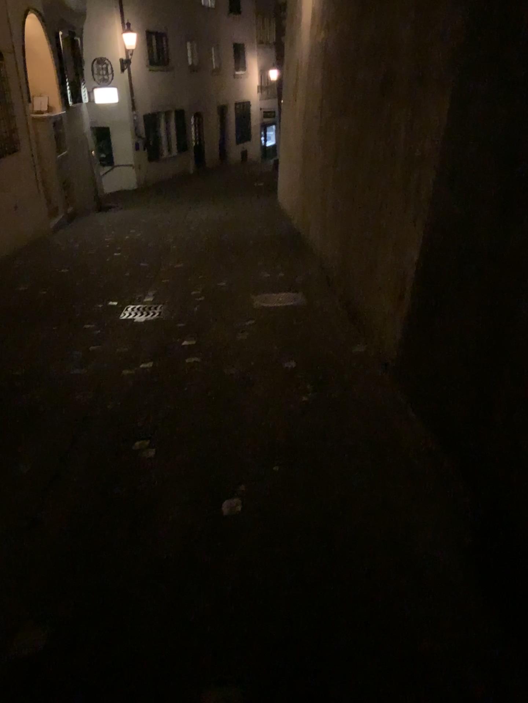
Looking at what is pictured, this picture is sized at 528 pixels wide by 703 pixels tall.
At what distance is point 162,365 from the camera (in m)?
3.93

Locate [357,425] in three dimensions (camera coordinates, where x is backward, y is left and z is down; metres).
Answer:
(-2.92, -0.47, 0.41)

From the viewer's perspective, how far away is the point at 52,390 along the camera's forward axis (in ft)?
11.8

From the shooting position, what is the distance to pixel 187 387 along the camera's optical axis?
11.6 feet

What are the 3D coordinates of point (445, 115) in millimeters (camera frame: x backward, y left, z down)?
(-2359, -740, -927)

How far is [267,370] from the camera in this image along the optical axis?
372 centimetres

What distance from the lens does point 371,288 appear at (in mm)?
3945

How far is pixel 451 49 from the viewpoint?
7.63 ft

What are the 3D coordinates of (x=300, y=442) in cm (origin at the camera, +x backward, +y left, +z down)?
(-280, -18, 47)

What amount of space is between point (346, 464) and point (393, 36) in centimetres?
241

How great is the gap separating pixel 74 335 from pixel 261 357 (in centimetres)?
161

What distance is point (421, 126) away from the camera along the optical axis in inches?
110

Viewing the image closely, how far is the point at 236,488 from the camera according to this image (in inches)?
96.1

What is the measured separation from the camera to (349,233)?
4676 mm
